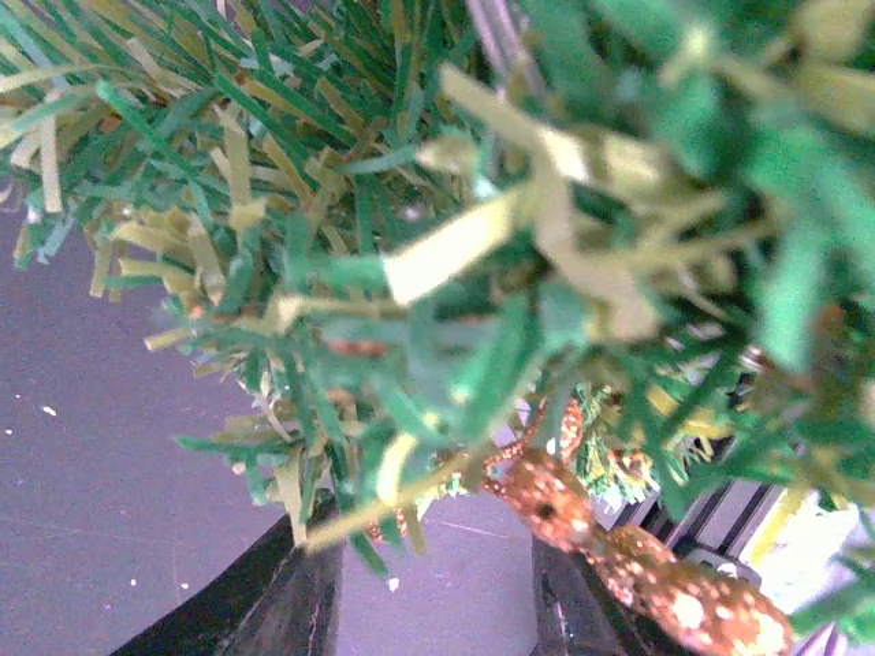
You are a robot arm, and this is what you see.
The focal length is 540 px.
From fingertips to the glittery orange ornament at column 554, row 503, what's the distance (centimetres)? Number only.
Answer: 3.2
